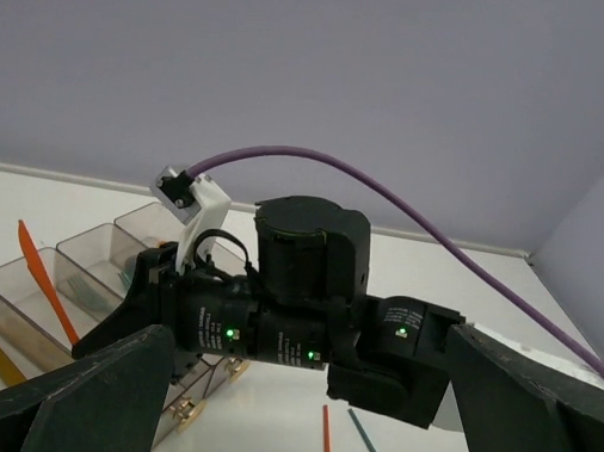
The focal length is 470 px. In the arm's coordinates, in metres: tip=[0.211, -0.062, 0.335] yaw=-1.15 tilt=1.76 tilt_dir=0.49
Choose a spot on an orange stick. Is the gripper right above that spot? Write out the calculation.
Orange stick: pixel (327, 434)
Where the gripper would land: below the picture
Offset right in the picture: about 0.132 m
Offset up in the picture: about 0.190 m
Picture right, in the arm's axes = (cos(yaw), sin(yaw)) = (cos(-1.15), sin(-1.15)) = (0.408, -0.913)
Picture up, in the arm's axes = (-sin(yaw), cos(yaw)) = (0.913, 0.408)
Move = offset right * picture right + offset up * picture up = 0.132 * (0.408, -0.913) + 0.190 * (0.913, 0.408) = (0.227, -0.043) m
New position = tip + move = (0.211, -0.062) + (0.227, -0.043) = (0.438, -0.105) m
Length of the move = sqrt(0.227^2 + (-0.043)^2) = 0.231 m
Lined up (within 0.02 m)? 0.231 >= 0.02, so no
